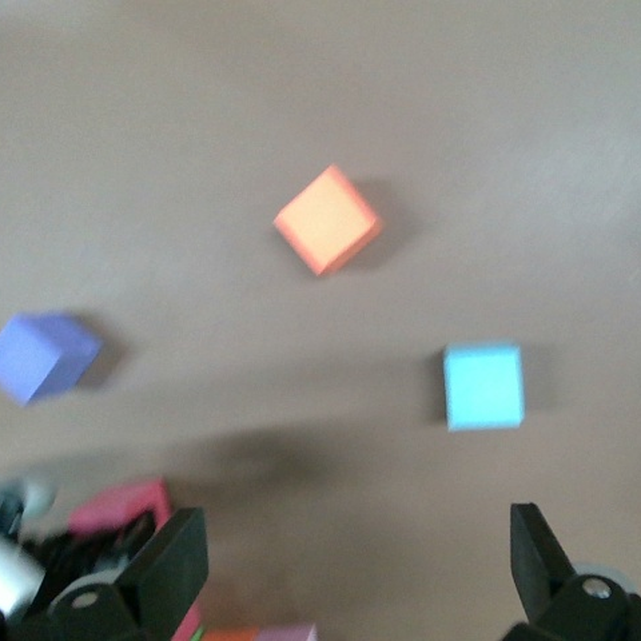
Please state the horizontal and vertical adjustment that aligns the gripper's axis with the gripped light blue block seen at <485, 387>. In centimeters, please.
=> 8.8 cm right, 2.4 cm down
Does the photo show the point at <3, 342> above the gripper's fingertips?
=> yes
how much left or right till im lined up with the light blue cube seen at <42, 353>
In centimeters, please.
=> 30.0 cm left
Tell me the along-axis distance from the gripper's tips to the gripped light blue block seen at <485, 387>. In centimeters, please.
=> 25.8 cm
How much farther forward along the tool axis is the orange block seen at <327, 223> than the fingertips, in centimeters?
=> 27.6 cm
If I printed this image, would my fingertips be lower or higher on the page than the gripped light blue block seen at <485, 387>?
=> lower
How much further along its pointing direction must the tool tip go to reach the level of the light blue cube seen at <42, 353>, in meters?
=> 0.296 m
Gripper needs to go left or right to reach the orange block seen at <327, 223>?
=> left
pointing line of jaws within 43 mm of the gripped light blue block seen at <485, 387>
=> no
